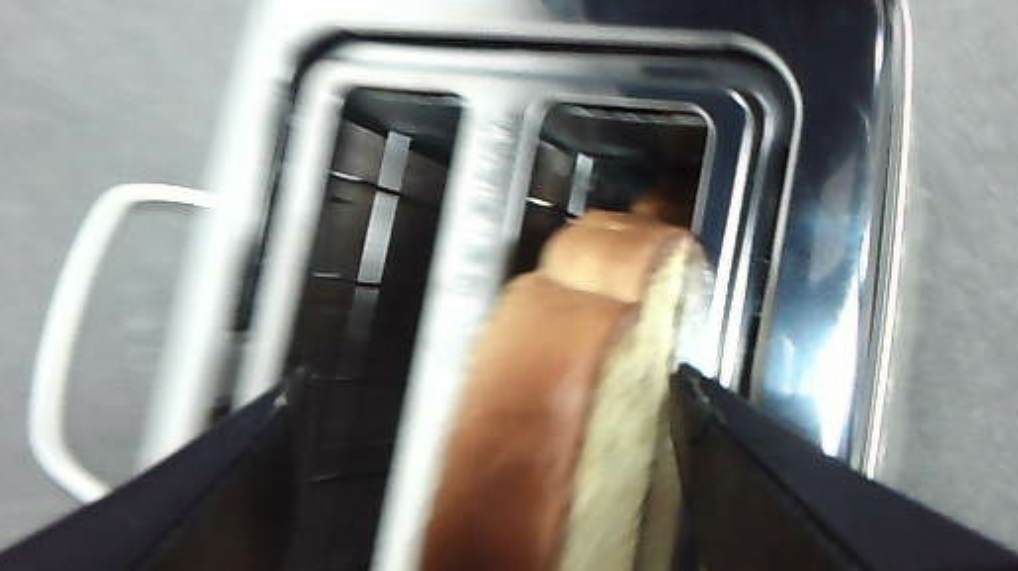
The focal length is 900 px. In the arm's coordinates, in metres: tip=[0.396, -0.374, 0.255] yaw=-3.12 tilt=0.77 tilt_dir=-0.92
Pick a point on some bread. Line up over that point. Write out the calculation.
Bread: at (518, 534)
Where the gripper would land: (500, 432)
Gap right in the image ≈ 0.004 m
Gap up in the image ≈ -0.013 m
Image right, in the arm's axes = (cos(yaw), sin(yaw)) = (cos(-3.12), sin(-3.12)) = (-1.000, -0.022)
Image up, in the arm's axes = (-sin(yaw), cos(yaw)) = (0.022, -1.000)
Move = gap right · image right + gap up · image up = 0.004 · (-1.000, -0.022) + (-0.013) · (0.022, -1.000) = (-0.004, 0.013) m
New position = tip + move = (0.396, -0.374) + (-0.004, 0.013) = (0.392, -0.361) m
Distance to move = √((-0.004)² + 0.013²) = 0.014 m
Already lined up (within 0.02 m)? 0.014 < 0.02, so yes
